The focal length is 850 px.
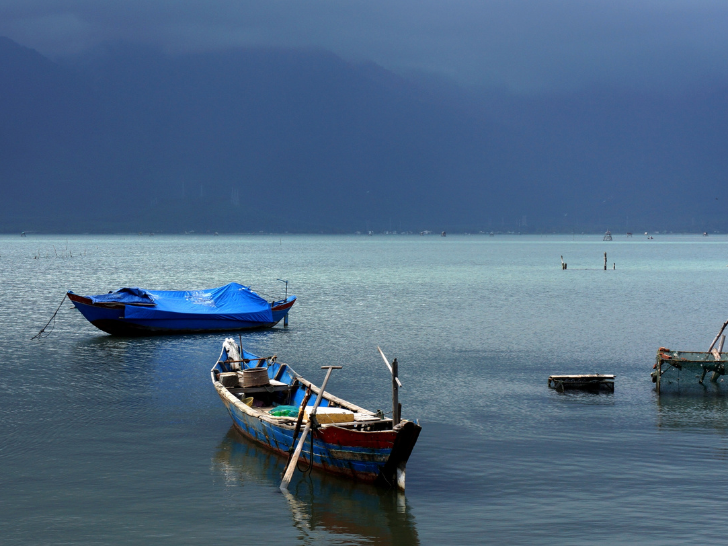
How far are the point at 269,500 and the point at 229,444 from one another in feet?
18.6

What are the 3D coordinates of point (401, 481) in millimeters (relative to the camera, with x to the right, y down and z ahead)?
(903, 5065, 20760)

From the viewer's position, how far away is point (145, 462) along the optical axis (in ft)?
78.5

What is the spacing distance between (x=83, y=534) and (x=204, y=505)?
3.12m

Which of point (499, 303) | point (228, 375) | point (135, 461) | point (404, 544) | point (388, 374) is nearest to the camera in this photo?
point (404, 544)

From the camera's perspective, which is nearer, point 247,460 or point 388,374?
point 247,460

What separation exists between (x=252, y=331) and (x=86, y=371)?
1766 cm

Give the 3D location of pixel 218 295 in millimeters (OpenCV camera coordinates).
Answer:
(-10299, 1604, 59520)

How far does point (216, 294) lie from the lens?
59.7 metres

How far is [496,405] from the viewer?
3214cm

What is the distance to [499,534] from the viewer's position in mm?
18489

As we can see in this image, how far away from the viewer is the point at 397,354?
151ft

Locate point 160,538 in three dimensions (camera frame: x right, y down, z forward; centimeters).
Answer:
(-436, 570, 1812)

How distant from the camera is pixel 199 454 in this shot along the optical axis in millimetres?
25040

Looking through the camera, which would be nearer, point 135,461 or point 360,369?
point 135,461

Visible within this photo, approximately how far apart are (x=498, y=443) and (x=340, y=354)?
67.3ft

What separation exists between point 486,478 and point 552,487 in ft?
5.63

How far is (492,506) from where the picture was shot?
2035 cm

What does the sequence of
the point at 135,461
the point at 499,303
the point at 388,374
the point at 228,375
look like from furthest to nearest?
the point at 499,303
the point at 388,374
the point at 228,375
the point at 135,461

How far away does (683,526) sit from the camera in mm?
19171

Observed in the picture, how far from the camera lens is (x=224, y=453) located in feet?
82.5

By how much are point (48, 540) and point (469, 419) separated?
1574cm

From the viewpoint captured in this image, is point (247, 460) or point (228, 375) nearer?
point (247, 460)
